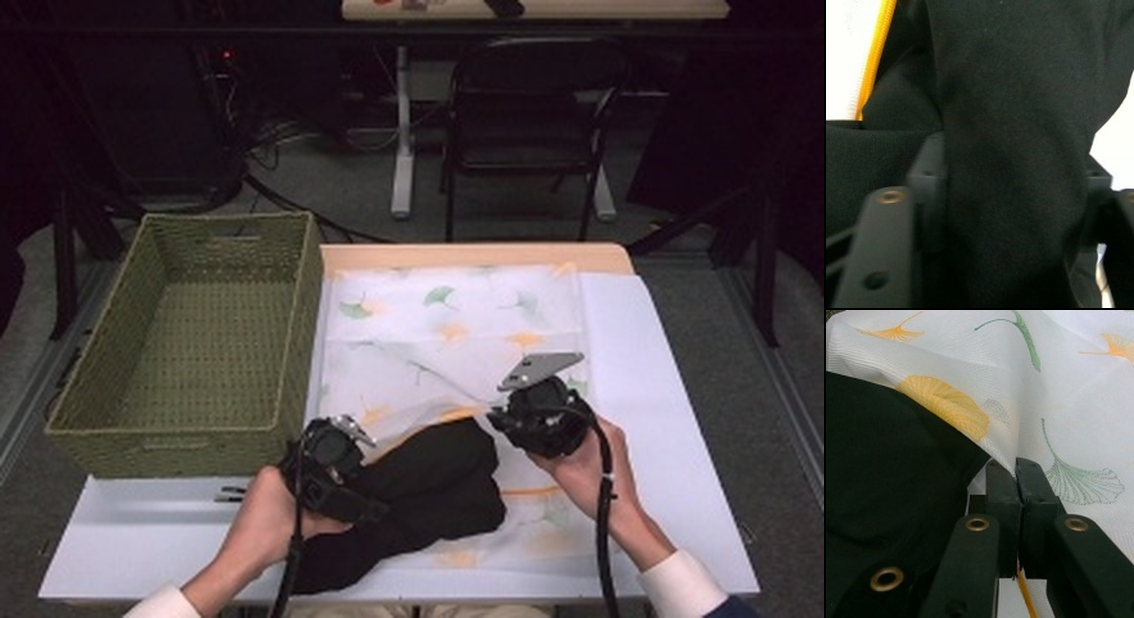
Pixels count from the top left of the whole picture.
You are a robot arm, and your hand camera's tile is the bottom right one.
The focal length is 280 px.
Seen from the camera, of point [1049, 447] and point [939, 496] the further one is point [1049, 447].
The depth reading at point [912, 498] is 14.7 centimetres.
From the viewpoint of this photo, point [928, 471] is 15.7 centimetres away.
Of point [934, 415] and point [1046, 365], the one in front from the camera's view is point [934, 415].
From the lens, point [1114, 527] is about 19.7 centimetres away.
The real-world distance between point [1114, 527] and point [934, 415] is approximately 14.7 centimetres.
